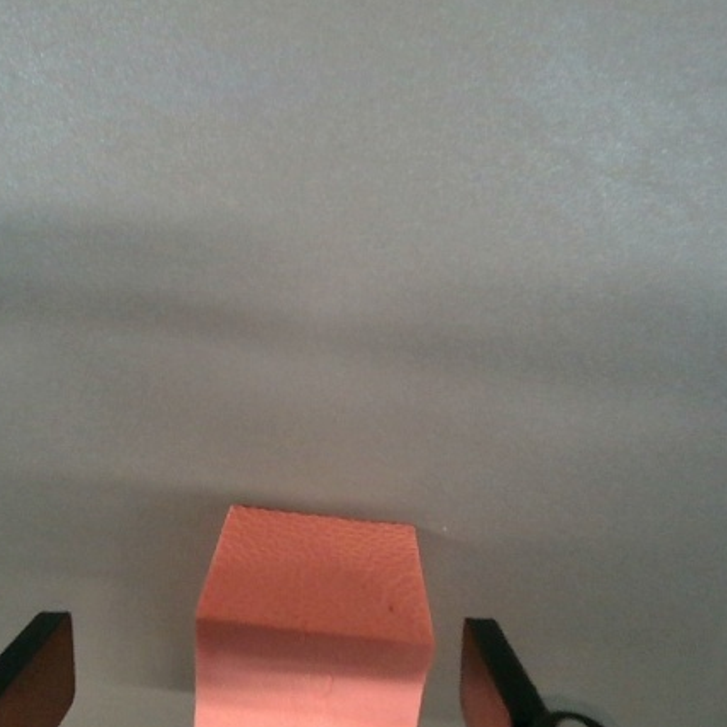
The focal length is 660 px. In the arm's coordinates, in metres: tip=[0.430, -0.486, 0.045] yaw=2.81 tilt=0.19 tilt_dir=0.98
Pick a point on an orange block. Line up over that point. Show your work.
Orange block: pixel (309, 658)
Where the gripper would land: (268, 655)
Offset right in the image ~ 0.010 m
Offset up in the image ~ 0.007 m
Image right, in the arm's axes = (cos(yaw), sin(yaw)) = (cos(2.81), sin(2.81)) = (-0.946, 0.326)
Image up, in the arm's axes = (-sin(yaw), cos(yaw)) = (-0.326, -0.946)
Move = offset right * image right + offset up * image up = 0.010 * (-0.946, 0.326) + 0.007 * (-0.326, -0.946) = (-0.012, -0.003) m
New position = tip + move = (0.430, -0.486) + (-0.012, -0.003) = (0.418, -0.489) m
Distance to move = sqrt((-0.012)**2 + (-0.003)**2) = 0.012 m
Lined up already (within 0.02 m)? 0.012 < 0.02, so yes
